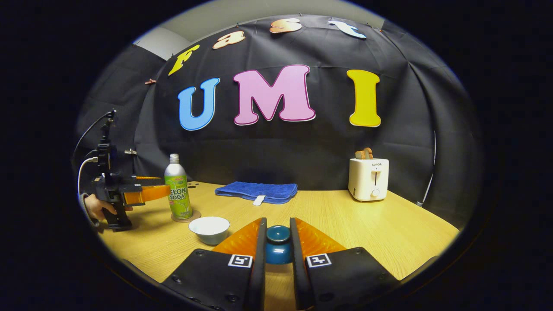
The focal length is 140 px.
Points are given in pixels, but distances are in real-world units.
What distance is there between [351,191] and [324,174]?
6.21 inches

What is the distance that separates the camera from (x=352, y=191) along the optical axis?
44.6cm

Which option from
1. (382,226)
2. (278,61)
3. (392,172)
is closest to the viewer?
(382,226)

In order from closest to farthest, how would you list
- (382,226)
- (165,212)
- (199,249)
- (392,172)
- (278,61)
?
(199,249)
(382,226)
(165,212)
(392,172)
(278,61)

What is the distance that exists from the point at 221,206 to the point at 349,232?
423mm

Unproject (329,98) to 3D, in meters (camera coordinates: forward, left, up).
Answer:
(0.503, -0.220, 0.289)

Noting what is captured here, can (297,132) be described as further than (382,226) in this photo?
Yes

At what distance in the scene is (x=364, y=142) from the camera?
503 millimetres

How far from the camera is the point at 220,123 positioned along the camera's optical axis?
0.665 metres

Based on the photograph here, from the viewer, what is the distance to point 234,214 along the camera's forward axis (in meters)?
0.383

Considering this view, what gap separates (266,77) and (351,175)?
2.057 ft

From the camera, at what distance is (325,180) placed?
0.596 m

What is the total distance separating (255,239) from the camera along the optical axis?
0.096 meters

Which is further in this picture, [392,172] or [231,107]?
[231,107]

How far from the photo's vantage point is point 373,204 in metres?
0.347

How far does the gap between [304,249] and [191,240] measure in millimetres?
269

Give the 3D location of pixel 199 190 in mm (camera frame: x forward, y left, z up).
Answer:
(651, 427, -193)

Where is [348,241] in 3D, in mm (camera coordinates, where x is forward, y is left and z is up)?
(201, -139, -185)

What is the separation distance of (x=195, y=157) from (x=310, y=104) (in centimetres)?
72.8

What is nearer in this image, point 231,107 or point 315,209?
point 315,209

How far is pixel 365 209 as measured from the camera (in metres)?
0.330

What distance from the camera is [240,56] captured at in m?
0.560

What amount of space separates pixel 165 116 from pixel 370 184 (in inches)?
52.59
